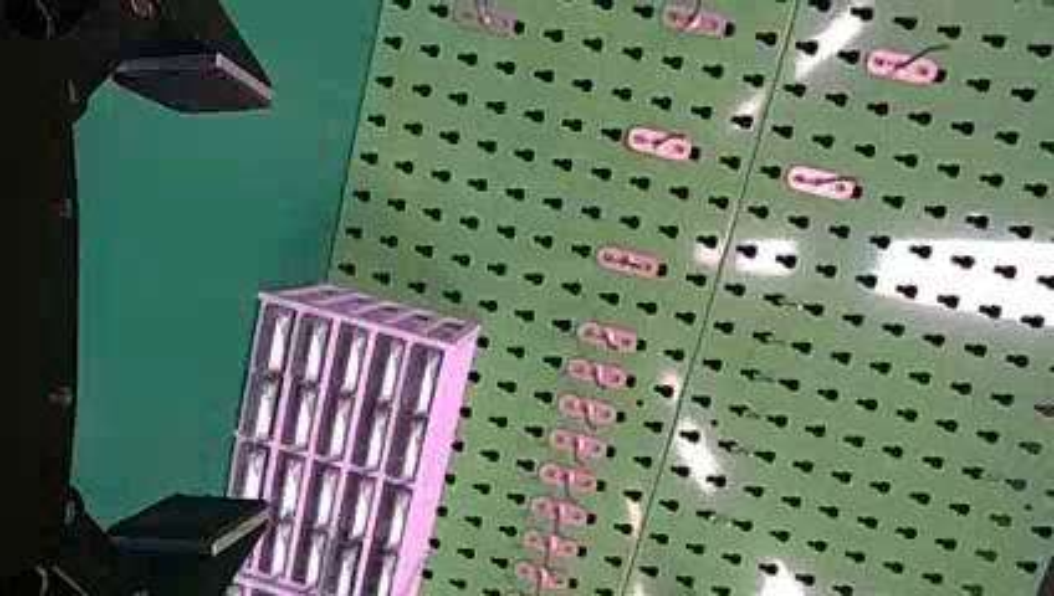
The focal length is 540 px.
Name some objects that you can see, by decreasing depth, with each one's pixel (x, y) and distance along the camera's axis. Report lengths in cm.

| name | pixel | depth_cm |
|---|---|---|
| pink pegboard hook | [545, 542] | 73.5 |
| pink pegboard hook | [548, 507] | 72.9 |
| pink pegboard hook | [565, 478] | 72.3 |
| pink pegboard hook | [580, 445] | 71.6 |
| pink pegboard hook | [590, 410] | 70.8 |
| pink pegboard hook | [602, 376] | 70.1 |
| pink pegboard hook | [605, 336] | 69.9 |
| pink pegboard hook | [620, 259] | 68.4 |
| green metal pegboard | [791, 266] | 67.8 |
| pink pegboard hook | [642, 140] | 66.6 |
| pink pegboard hook | [809, 180] | 65.0 |
| pink pegboard hook | [918, 68] | 62.5 |
| pink drawer organizer | [349, 415] | 57.9 |

